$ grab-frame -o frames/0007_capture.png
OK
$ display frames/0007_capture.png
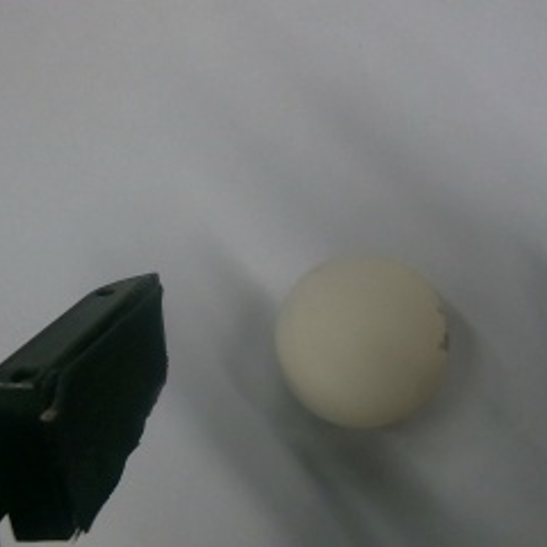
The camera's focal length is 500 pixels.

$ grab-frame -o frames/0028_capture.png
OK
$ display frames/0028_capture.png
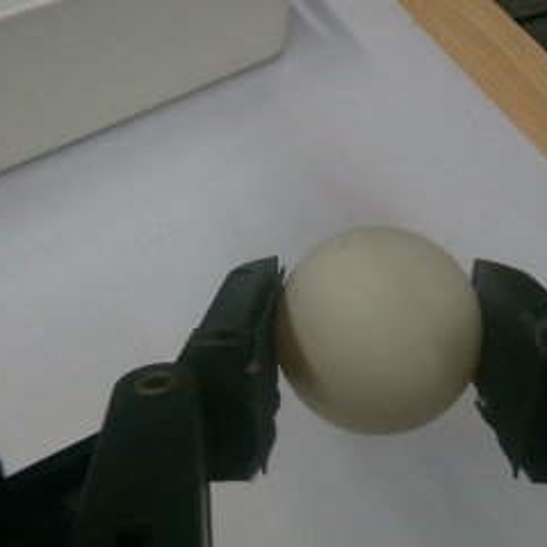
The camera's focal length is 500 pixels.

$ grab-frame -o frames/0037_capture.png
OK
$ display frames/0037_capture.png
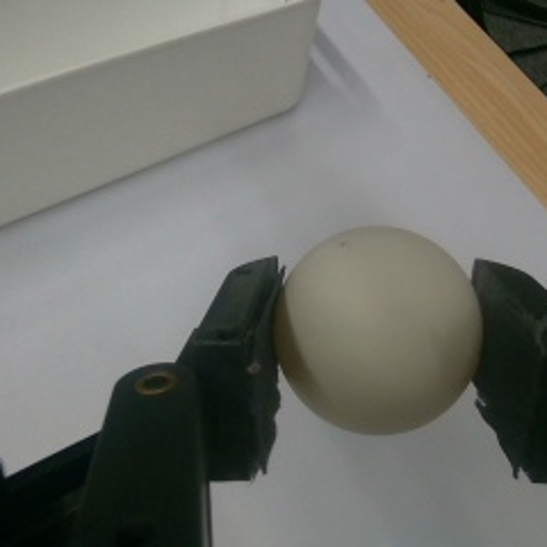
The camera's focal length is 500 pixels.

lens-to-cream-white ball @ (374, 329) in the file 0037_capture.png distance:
8.2 cm
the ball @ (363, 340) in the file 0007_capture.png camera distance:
10.4 cm
